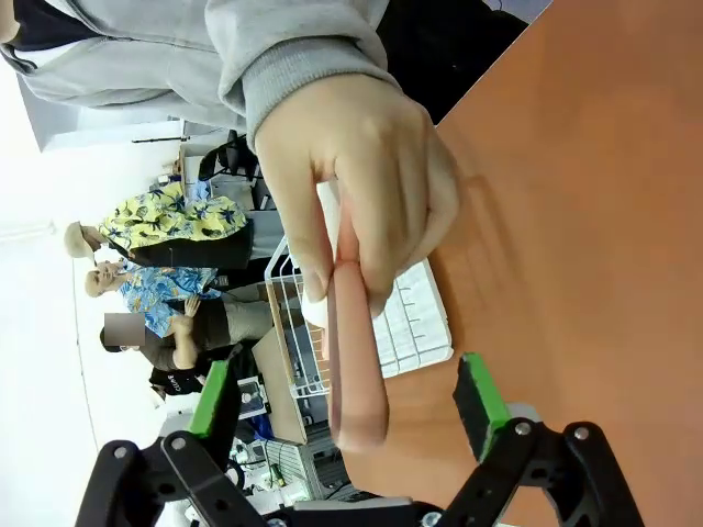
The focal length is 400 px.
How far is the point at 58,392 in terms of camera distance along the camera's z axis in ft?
13.946

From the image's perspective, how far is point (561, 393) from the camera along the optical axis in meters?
0.410

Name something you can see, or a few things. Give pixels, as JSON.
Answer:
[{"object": "pink brush", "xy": [354, 331]}]

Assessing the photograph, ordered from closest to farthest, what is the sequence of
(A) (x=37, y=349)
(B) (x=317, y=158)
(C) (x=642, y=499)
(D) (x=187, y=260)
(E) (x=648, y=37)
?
(B) (x=317, y=158)
(E) (x=648, y=37)
(C) (x=642, y=499)
(D) (x=187, y=260)
(A) (x=37, y=349)

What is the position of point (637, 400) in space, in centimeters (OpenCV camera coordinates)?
(29.6, 13.5, 32.1)

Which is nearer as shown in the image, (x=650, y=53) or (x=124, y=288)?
(x=650, y=53)

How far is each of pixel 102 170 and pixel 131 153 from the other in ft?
1.539

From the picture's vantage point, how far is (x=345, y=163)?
210 millimetres

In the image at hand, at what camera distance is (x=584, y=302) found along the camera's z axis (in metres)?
0.377

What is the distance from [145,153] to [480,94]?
15.524 ft

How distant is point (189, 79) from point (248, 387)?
2156 mm

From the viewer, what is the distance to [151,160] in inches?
169.94

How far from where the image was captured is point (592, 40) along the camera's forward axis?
0.309 meters

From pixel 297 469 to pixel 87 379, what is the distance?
4303 millimetres

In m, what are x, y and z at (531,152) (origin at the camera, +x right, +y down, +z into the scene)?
(0.206, -0.137, 0.413)

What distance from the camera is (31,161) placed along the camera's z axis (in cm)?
345.7

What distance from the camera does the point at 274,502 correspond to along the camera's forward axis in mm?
1725
